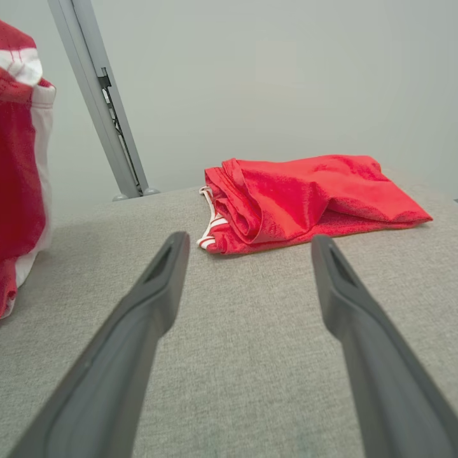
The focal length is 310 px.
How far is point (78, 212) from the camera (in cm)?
40.3
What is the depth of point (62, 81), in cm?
56.8
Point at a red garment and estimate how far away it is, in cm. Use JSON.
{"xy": [327, 194], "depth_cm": 27.6}
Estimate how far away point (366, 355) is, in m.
0.069
